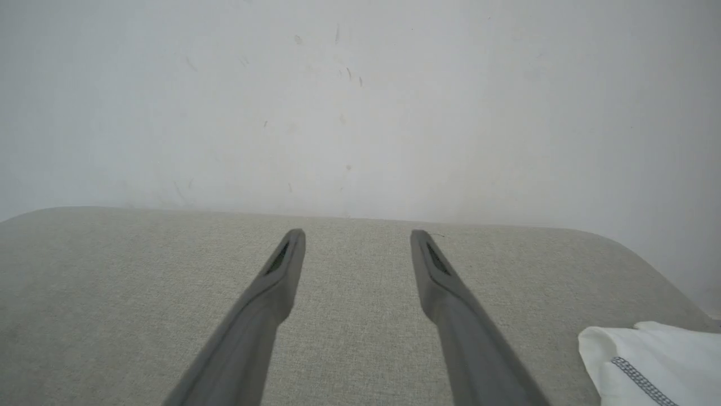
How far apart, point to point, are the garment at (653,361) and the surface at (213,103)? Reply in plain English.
The surface at (213,103) lies at a distance from the garment at (653,361) of about 25.2 inches.
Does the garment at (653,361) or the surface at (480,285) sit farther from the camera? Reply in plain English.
From the camera's viewpoint, the farther of the garment at (653,361) and the surface at (480,285) is the surface at (480,285).
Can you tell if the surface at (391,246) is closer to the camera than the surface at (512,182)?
Yep
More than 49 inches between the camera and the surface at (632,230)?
Nope
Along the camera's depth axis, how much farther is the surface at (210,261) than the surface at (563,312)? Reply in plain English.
The surface at (210,261) is more remote from the camera than the surface at (563,312) by 2.5 inches.
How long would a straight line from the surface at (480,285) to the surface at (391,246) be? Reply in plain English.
A string stretched from the surface at (480,285) to the surface at (391,246) would measure 4.6 inches.
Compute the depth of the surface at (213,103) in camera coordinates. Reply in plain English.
Along the camera's viewing axis, the surface at (213,103) is 20.0 inches out.
